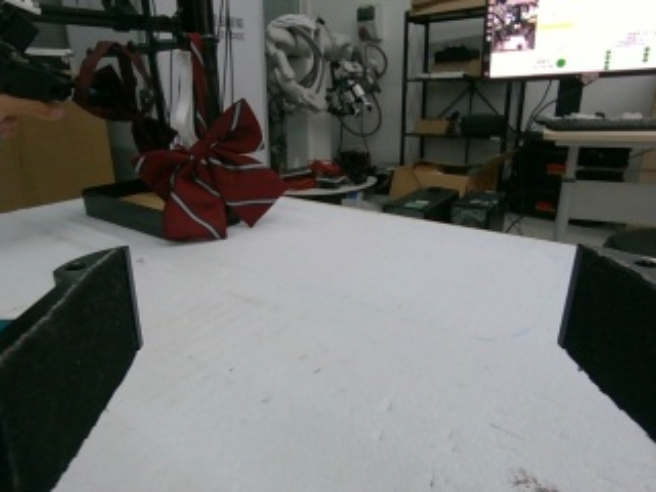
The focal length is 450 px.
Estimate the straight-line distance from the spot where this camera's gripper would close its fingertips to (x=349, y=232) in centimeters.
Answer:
33.3

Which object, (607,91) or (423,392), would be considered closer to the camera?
(423,392)

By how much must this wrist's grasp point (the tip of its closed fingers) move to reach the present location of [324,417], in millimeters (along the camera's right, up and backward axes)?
(-4, -69, -84)

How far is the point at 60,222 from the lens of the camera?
498 mm

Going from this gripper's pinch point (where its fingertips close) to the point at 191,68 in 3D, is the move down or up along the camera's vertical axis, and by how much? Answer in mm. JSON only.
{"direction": "up", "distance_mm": 174}

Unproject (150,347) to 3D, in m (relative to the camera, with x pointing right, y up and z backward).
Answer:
(-0.102, -0.058, -0.249)

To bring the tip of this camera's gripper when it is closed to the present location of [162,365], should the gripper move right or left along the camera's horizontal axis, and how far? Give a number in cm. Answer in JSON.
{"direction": "left", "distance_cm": 9.0}

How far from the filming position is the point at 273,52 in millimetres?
2694

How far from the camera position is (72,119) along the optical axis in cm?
177.7

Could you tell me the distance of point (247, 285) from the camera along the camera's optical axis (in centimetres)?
32.7

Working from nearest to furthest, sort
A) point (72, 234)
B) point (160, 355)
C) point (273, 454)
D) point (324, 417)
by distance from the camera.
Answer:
point (273, 454), point (324, 417), point (160, 355), point (72, 234)

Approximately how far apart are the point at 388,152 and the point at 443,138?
563 mm

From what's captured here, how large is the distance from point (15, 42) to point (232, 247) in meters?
0.289

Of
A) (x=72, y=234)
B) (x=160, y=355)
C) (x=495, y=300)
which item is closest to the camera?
(x=160, y=355)

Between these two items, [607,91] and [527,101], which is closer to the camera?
[607,91]

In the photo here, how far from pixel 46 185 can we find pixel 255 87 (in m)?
1.207

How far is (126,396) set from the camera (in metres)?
0.207

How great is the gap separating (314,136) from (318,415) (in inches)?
122.49

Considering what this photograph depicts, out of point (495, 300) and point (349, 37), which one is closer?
point (495, 300)

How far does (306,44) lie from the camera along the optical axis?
292.5 cm

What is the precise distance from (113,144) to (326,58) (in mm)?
1580

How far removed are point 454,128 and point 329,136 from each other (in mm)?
885

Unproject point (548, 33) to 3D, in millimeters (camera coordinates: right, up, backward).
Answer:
(727, 703, -1508)

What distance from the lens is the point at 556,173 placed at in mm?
2586

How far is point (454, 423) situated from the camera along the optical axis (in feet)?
0.635

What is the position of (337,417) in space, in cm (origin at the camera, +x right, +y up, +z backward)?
(0.4, -7.5, -19.6)

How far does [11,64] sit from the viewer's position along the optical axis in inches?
15.70
